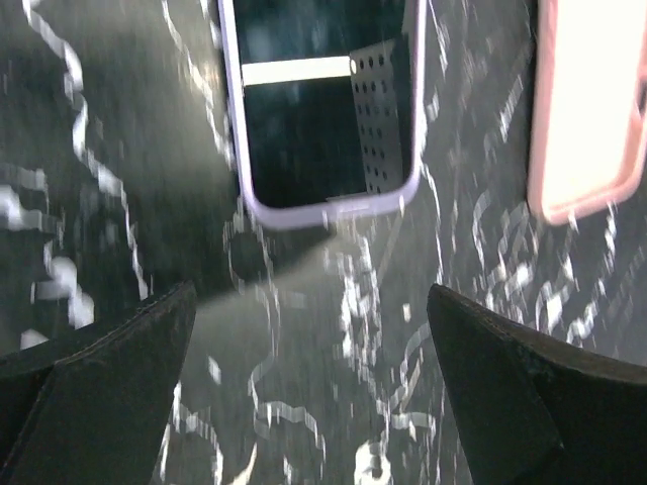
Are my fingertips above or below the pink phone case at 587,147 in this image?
below
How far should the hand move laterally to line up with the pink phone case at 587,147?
right 15.4cm
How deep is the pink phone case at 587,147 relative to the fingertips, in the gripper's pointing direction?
approx. 10.2cm
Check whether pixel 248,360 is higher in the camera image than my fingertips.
no
